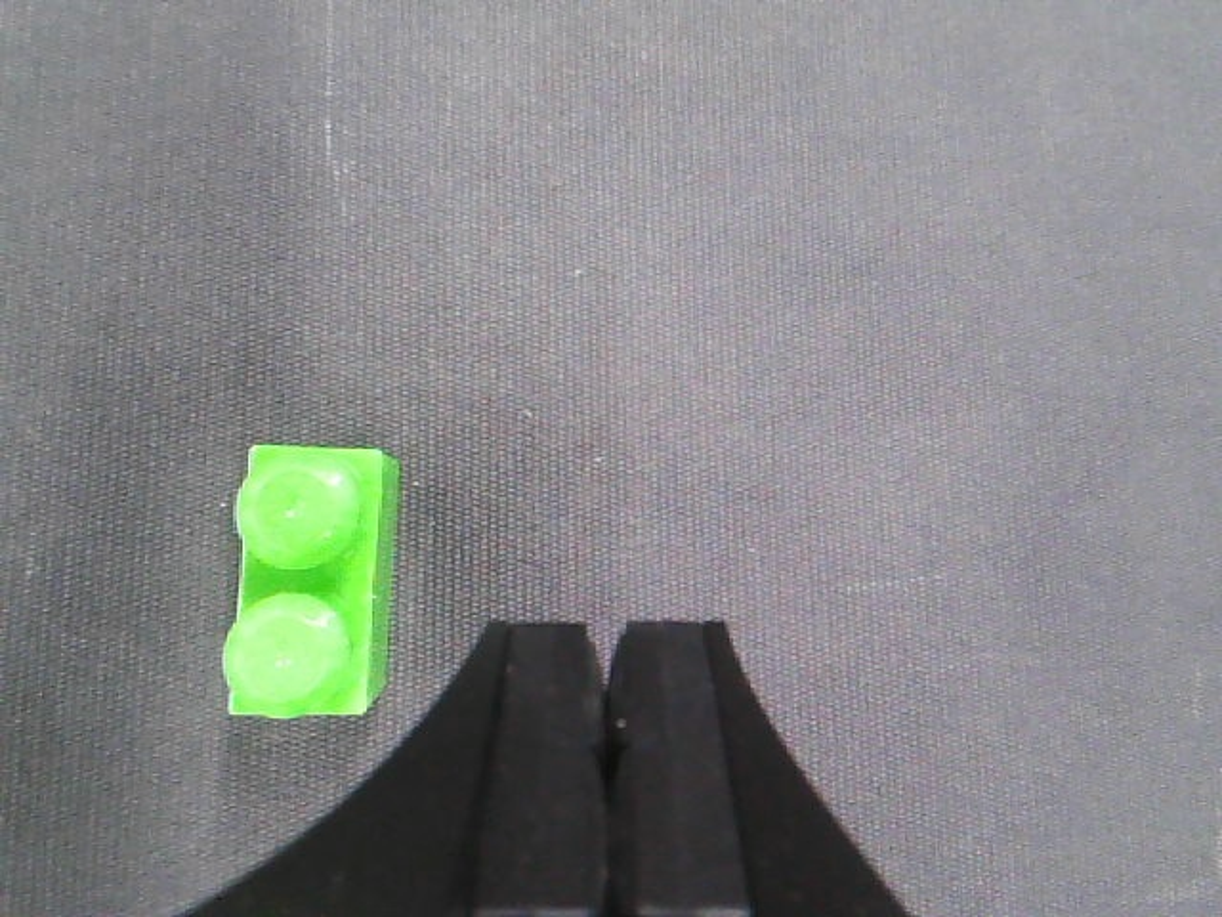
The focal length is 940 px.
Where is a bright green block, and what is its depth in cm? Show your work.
Pixel: (308, 644)
Endpoints: (301, 715), (320, 448)
Size in the image = sqrt((320 - 301)**2 + (715 - 448)**2) = 268 px
True size ~ 6.0 cm
Depth = focal length * true size / size in the image = 940 * 6.0 / 268 = 21.0 cm
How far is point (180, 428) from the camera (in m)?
0.249
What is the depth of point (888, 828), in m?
0.251
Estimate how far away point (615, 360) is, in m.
0.261
